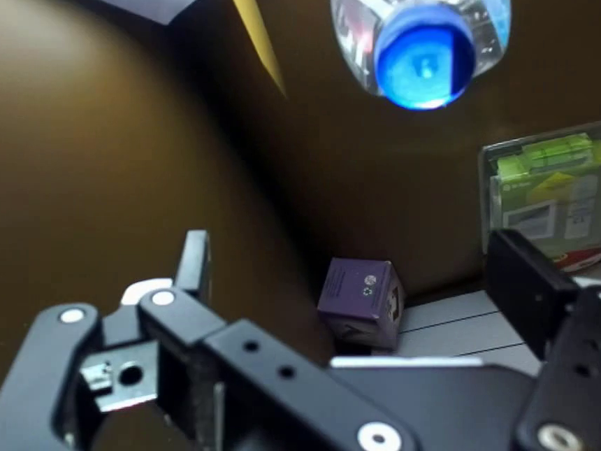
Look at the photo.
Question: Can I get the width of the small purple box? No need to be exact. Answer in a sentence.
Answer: A grasp on the small purple box requires a jaw opening of about 0.08 m.

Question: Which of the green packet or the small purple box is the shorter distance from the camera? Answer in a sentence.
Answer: Of the two, the green packet and the small purple box, the one nearest the camera is the green packet.

